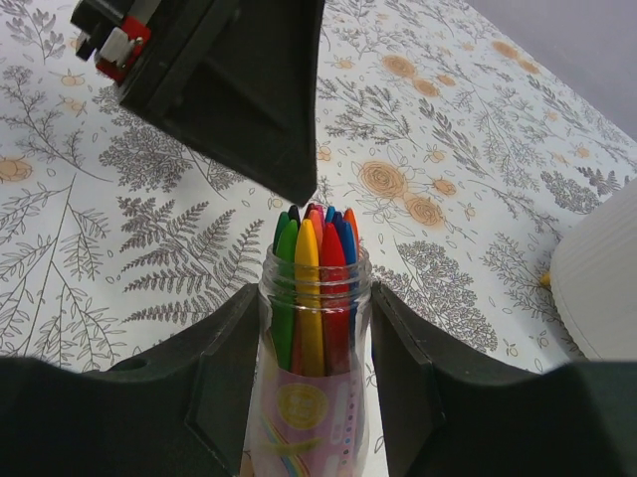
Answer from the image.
Need the farther of point (435, 159) and point (301, 264) from the camera. -> point (435, 159)
Need the farther of point (148, 330) and point (305, 371) from the camera. -> point (148, 330)
Need the farther of point (274, 260) and point (466, 298) from the camera. -> point (466, 298)
how far away is point (301, 264) from point (305, 371)
Report lengths in cm. -> 3.5
Work out how far point (335, 420) is from the camera's viewpoint. Report lengths in cm. -> 13.3
Please compute the straight-line distance between point (466, 298) and point (335, 420). Report lengths in cm. -> 16.4
